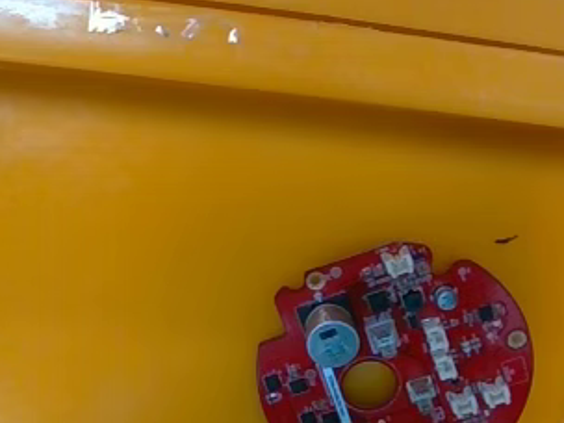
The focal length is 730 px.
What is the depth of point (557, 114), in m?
0.164
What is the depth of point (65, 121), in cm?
21.7
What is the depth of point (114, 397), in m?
0.250
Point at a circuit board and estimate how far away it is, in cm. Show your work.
Pixel: (461, 353)
Edge pixels: (258, 389), (531, 346)
Size in pixels = sqrt((531 - 258)^2 + (389 - 346)^2) = 276 px
Real size ≈ 9.1 cm
Depth = focal length * real size / size in pixels = 730 * 9.1 / 276 = 24.1 cm
